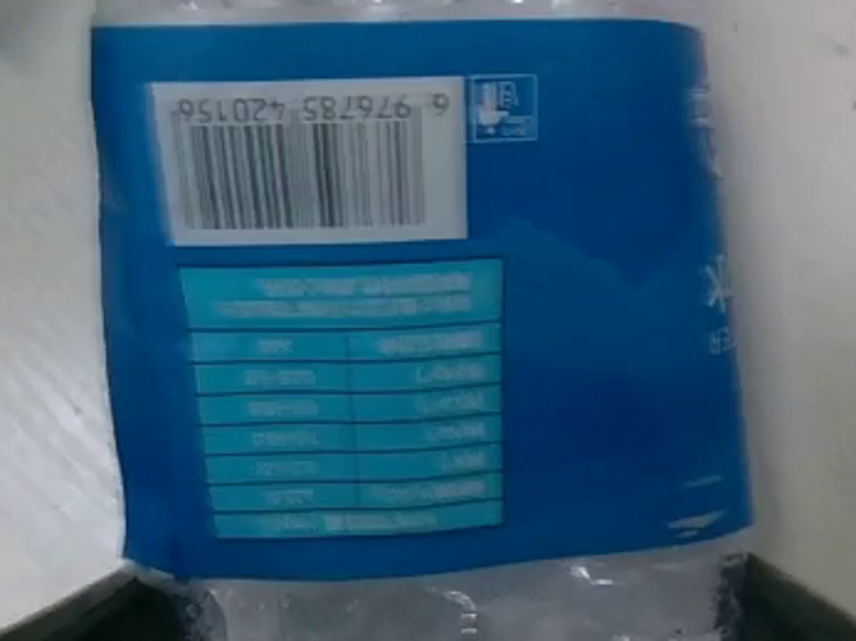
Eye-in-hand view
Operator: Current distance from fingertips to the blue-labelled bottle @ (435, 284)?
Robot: roughly 5 centimeters
